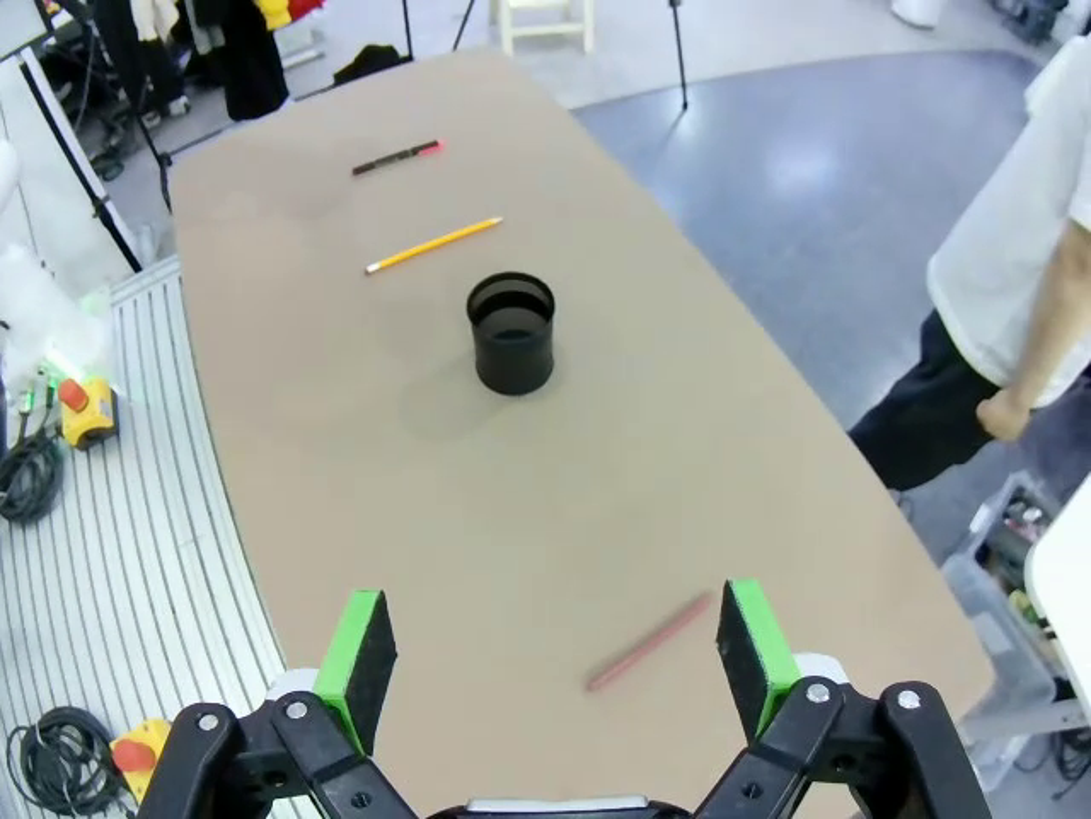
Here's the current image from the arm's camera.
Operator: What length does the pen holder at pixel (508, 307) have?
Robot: Maybe 12.2 centimeters.
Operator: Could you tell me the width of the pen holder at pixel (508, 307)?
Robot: That'd be about 7.2 centimeters.
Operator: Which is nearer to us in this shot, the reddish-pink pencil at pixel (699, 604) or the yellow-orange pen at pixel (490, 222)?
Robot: The closer one is the reddish-pink pencil.
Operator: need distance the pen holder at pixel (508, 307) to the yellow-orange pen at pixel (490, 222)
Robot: They're about 18.3 centimeters apart.
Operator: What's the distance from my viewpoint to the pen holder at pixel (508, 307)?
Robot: Maybe 62.1 centimeters.
